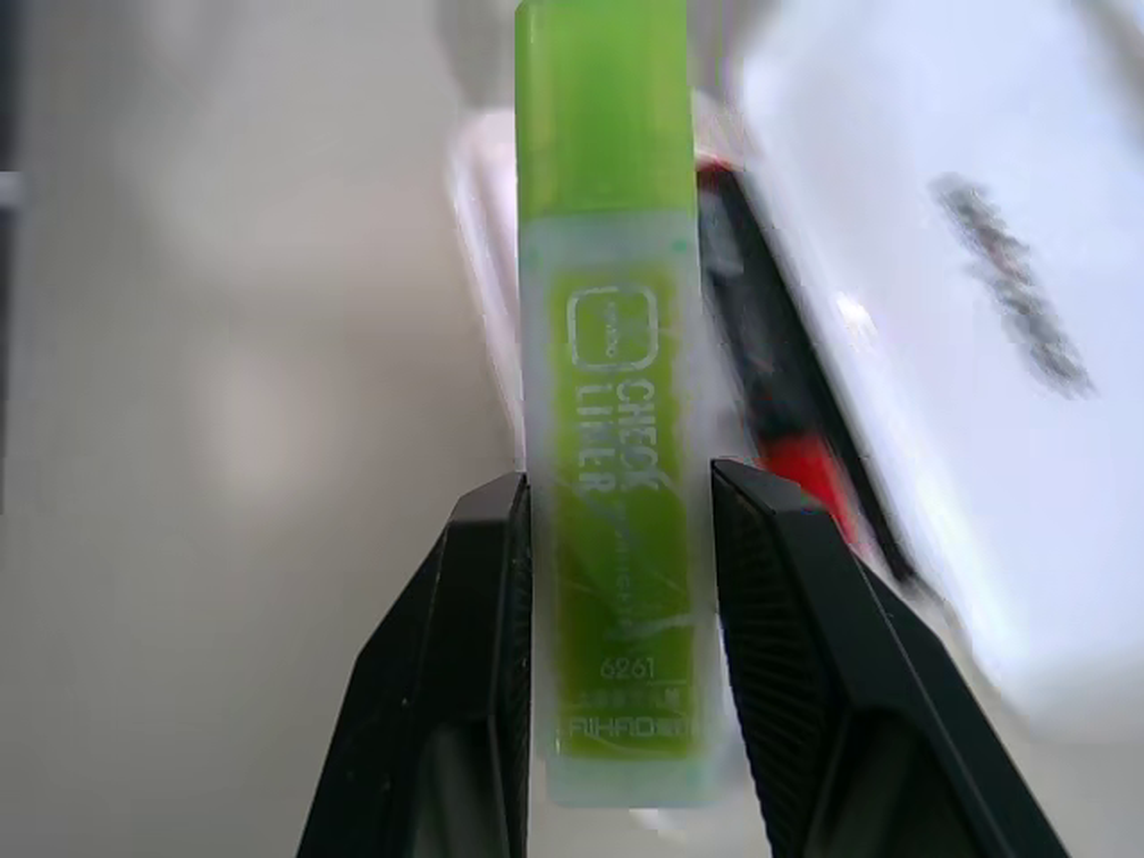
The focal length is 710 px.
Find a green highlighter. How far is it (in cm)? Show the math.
Location: (608, 410)
Edge pixels: (526, 406), (690, 399)
Apparent span = √((690 - 526)² + (406 - 399)²) = 164 px
True span ≈ 2.1 cm
Depth = focal length × true span / apparent span = 710 × 2.1 / 164 = 9.1 cm
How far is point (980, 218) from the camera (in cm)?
16.9
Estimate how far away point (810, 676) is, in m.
0.06
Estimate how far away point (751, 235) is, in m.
0.21
